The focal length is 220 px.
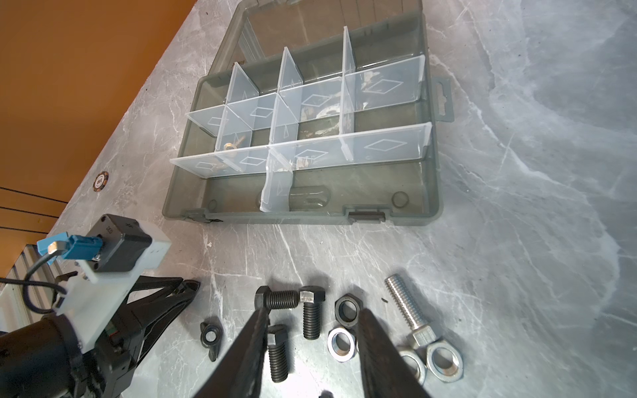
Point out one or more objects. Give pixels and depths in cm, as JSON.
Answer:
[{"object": "black nut", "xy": [347, 308], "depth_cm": 20.6}, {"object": "silver screw", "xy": [408, 310], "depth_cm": 17.6}, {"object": "round sticker", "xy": [100, 181], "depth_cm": 43.8}]

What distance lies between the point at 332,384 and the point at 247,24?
0.514m

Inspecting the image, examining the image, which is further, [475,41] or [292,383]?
[475,41]

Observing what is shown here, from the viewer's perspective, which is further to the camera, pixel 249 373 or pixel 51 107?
pixel 51 107

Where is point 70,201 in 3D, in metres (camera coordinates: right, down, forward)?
(-0.501, 0.017, 0.464)

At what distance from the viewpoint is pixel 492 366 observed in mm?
161

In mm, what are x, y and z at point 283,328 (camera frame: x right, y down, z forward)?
(-26, 120, 211)

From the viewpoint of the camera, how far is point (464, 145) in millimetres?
212

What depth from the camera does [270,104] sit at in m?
0.263

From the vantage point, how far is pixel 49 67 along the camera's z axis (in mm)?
423

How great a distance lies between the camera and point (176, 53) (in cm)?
48.4

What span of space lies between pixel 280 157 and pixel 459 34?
0.238 metres

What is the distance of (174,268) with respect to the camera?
0.302 meters

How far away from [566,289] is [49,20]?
79.0cm

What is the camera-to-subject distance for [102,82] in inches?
19.19

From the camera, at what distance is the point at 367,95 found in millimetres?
236

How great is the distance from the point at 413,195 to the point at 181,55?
20.88 inches
